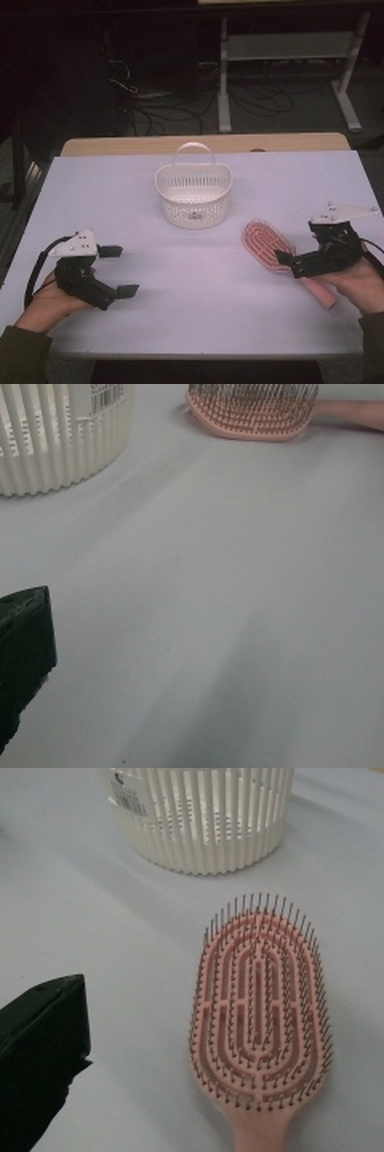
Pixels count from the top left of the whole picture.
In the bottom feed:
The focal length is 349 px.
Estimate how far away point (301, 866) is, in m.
0.268
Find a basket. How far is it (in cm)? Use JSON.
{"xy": [203, 816], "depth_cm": 22.1}
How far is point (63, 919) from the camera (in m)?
0.249
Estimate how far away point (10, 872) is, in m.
0.282
